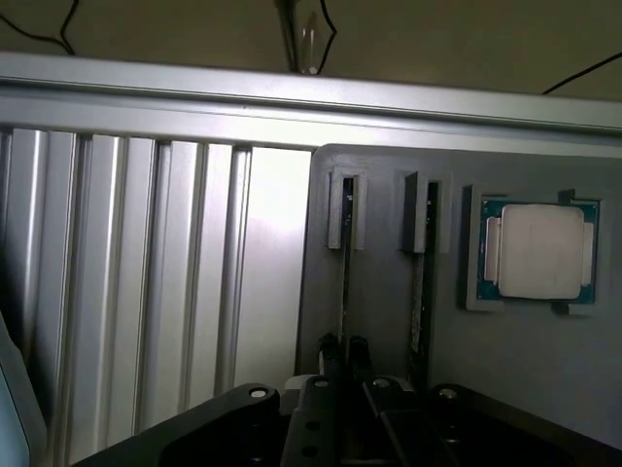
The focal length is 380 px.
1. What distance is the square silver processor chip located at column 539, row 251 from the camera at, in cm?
The estimated depth of the square silver processor chip located at column 539, row 251 from the camera is 16.8 centimetres.
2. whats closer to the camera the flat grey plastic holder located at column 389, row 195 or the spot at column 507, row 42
Comparing the flat grey plastic holder located at column 389, row 195 with the spot at column 507, row 42, the nearer to the camera is the flat grey plastic holder located at column 389, row 195.
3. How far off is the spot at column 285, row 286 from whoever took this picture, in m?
The z-distance from the camera to the spot at column 285, row 286 is 0.189 metres.
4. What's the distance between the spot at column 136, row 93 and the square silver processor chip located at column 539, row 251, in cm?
The spot at column 136, row 93 and the square silver processor chip located at column 539, row 251 sit about 20.6 centimetres from each other.
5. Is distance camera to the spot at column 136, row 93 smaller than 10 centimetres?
Nope
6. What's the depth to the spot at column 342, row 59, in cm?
The distance between the lens and the spot at column 342, row 59 is 103.3 centimetres.
